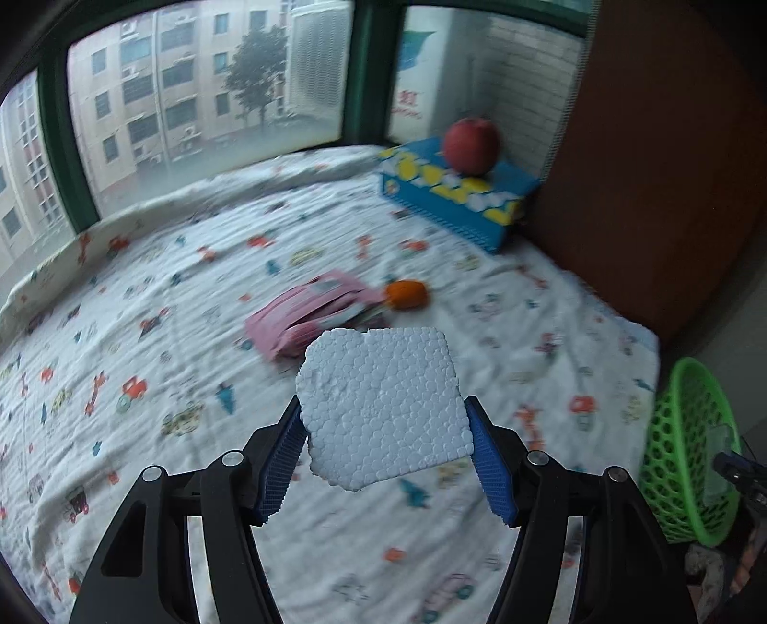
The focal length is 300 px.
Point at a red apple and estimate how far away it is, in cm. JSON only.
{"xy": [472, 143], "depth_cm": 31.8}
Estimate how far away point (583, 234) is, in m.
0.33
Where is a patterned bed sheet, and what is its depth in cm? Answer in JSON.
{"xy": [143, 336], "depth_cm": 25.0}
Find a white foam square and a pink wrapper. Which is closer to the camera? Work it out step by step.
White foam square: pixel (383, 403), depth ~ 10.9 cm
Pink wrapper: pixel (307, 316), depth ~ 26.4 cm
Comparison: 10.9 < 26.4
Closer to the camera: white foam square
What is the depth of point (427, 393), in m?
0.11
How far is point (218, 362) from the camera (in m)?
0.25
